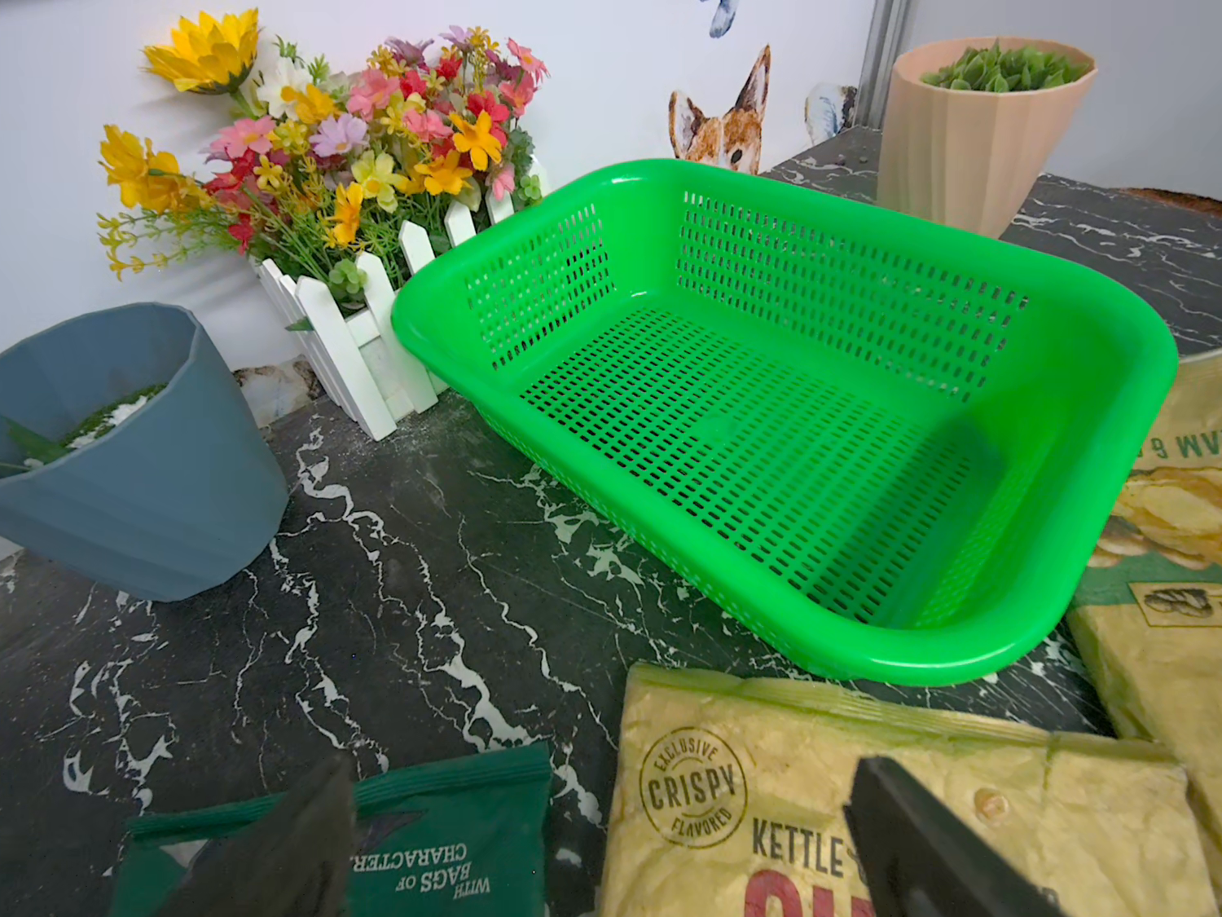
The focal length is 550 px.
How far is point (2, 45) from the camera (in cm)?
28.6
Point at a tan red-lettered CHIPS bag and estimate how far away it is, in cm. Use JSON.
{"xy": [732, 891], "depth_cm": 20.8}
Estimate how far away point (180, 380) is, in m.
0.272
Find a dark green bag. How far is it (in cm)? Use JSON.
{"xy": [444, 901], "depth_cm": 21.2}
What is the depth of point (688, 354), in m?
0.435
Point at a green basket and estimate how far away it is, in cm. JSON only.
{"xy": [851, 398], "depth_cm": 38.7}
